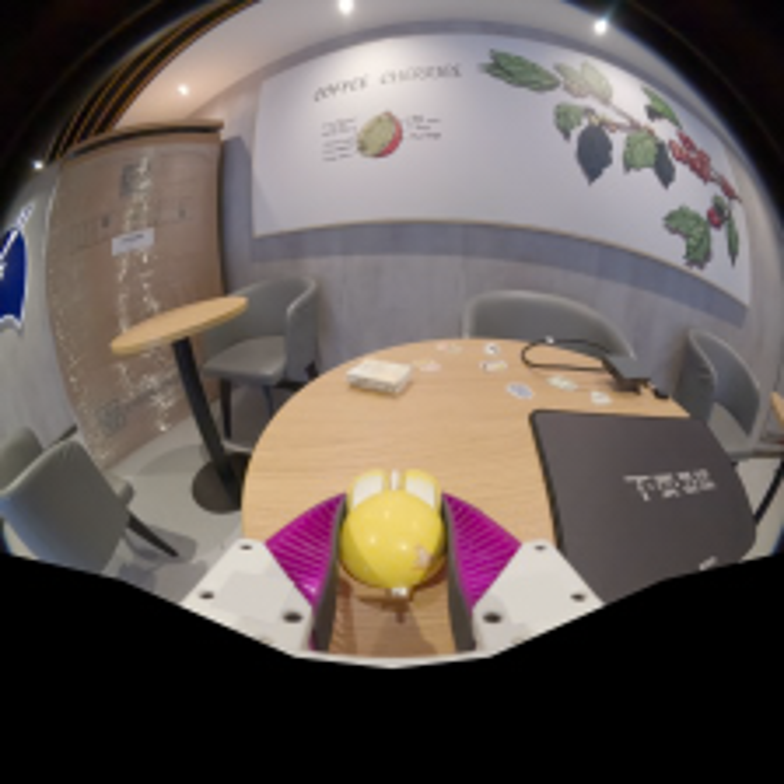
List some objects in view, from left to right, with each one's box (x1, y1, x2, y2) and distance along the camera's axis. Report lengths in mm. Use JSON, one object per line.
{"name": "gray chair", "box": [203, 276, 318, 438], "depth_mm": 1587}
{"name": "white small box", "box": [346, 360, 413, 396], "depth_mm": 357}
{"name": "gray chair", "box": [462, 290, 634, 357], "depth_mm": 1037}
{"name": "white sticker", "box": [508, 382, 532, 399], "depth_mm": 353}
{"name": "black power adapter", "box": [602, 354, 651, 392], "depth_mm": 327}

